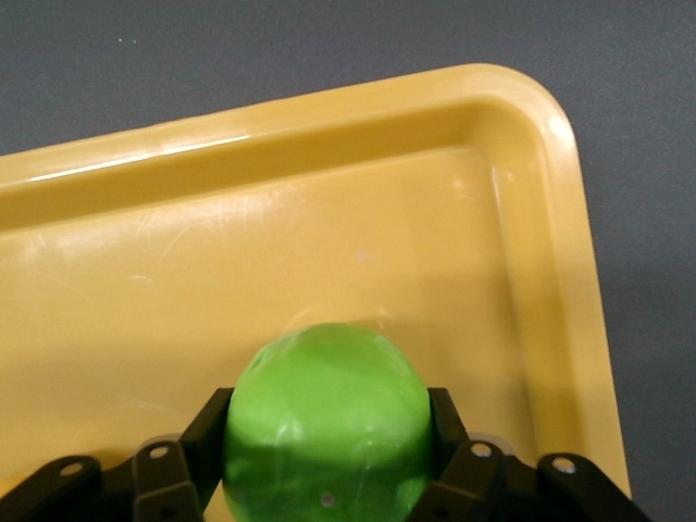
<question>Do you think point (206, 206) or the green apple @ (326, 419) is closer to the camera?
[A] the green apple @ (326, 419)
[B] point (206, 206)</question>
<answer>[A] the green apple @ (326, 419)</answer>
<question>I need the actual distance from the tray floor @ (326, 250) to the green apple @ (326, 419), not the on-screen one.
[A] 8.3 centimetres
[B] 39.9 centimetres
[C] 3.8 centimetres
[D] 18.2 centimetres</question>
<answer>[A] 8.3 centimetres</answer>
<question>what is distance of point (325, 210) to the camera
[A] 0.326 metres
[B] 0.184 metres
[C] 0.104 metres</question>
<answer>[B] 0.184 metres</answer>
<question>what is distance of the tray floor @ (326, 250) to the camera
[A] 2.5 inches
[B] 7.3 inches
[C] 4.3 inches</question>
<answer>[B] 7.3 inches</answer>
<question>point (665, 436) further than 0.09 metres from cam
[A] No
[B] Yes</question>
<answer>[B] Yes</answer>
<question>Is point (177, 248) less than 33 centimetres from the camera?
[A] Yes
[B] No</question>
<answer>[A] Yes</answer>
